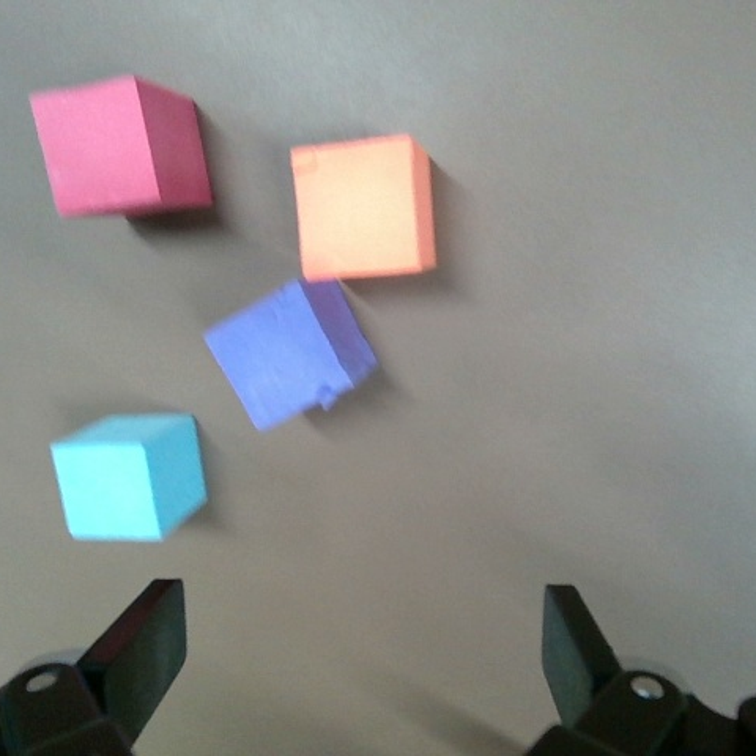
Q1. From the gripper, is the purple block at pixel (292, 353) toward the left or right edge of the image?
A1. left

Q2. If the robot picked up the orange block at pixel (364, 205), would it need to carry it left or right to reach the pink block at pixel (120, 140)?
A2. left

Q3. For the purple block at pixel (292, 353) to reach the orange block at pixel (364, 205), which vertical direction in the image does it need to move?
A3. up

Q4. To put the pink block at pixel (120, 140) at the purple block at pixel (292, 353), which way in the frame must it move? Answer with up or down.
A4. down

